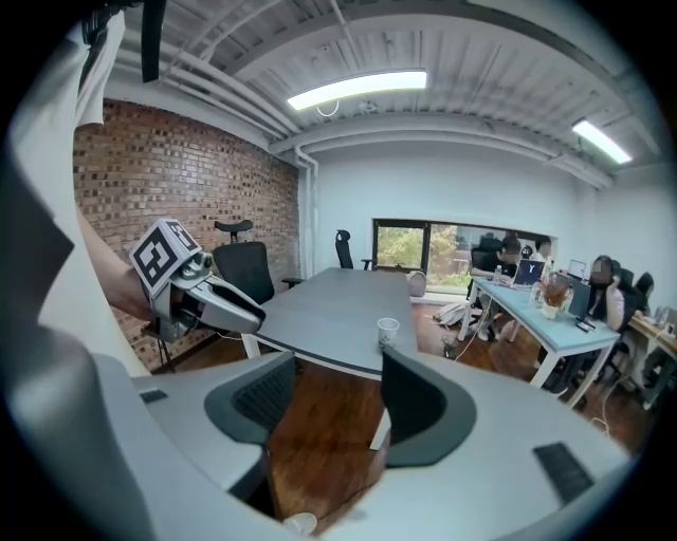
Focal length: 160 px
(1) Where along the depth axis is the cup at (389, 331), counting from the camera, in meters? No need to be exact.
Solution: approximately 0.5 m
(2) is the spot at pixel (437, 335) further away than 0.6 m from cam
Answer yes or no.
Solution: yes
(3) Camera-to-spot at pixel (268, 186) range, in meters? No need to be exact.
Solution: approximately 2.0 m
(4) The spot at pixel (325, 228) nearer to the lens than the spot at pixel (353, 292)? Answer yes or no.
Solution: no
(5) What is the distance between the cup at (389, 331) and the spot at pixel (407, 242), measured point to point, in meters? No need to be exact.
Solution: approximately 2.3 m
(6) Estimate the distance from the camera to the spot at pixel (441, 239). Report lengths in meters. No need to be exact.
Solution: approximately 2.3 m
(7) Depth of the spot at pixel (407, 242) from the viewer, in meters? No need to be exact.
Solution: approximately 2.5 m
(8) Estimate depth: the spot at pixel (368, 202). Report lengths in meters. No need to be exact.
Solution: approximately 2.4 m
